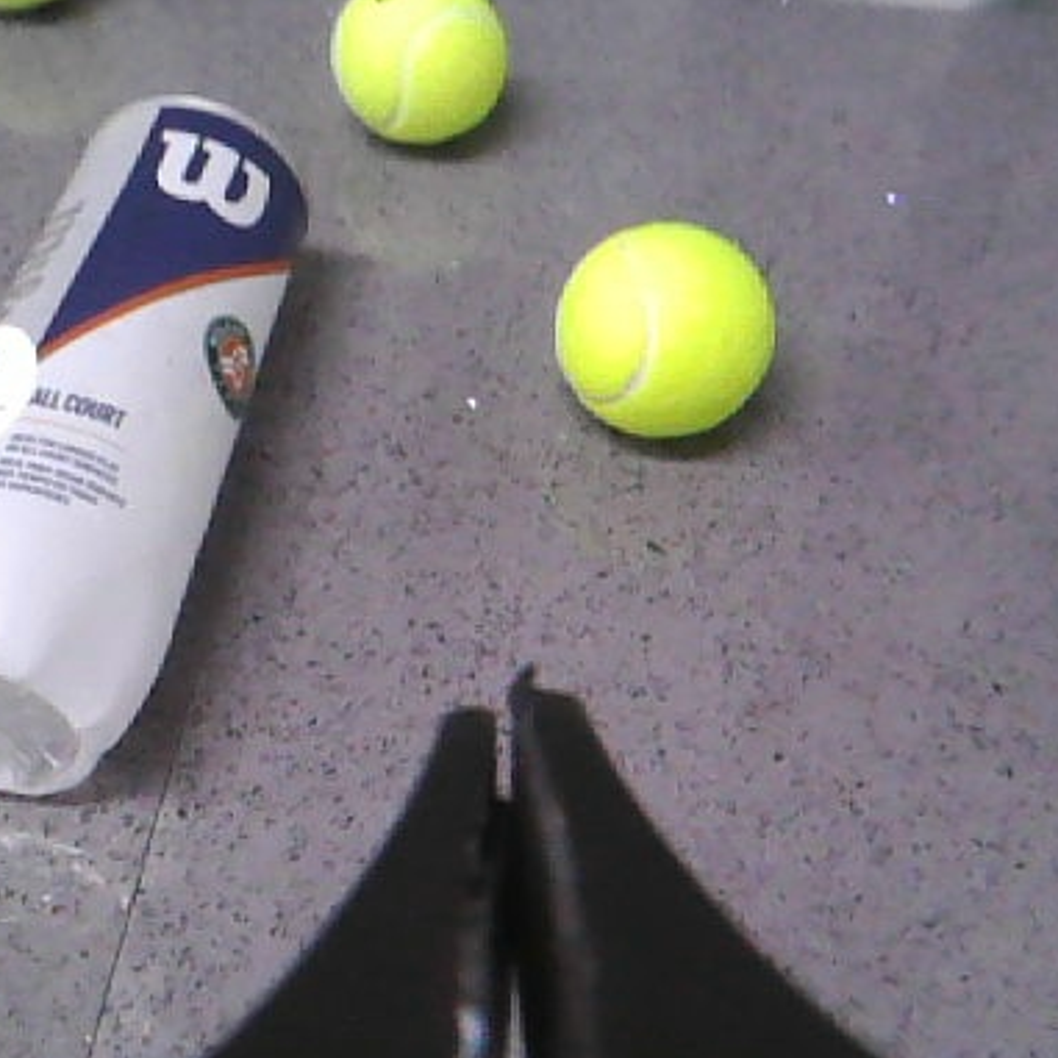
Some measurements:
Give your best guess for how wide the ball at [667, 306] is. [millimetres]
65 mm.
